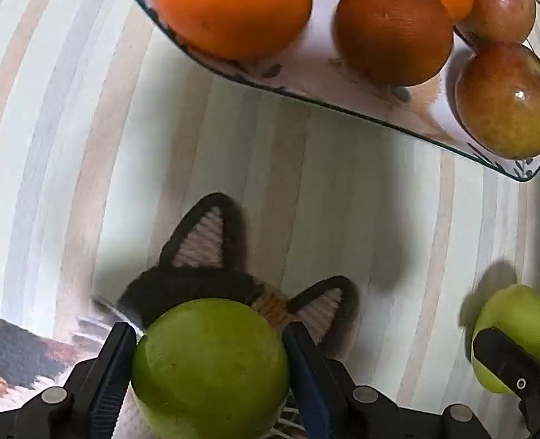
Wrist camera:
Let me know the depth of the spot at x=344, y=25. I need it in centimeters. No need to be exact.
It's 13 cm away.

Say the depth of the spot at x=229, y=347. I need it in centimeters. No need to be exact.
The spot at x=229, y=347 sits about 9 cm away.

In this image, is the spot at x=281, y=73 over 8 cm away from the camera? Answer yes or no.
Yes.

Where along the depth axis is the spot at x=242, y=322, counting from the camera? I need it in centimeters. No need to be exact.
9 cm.

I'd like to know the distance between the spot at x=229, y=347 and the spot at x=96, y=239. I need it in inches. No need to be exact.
Roughly 3 in in a straight line.

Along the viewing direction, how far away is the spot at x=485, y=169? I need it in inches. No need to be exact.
Close to 7 in.

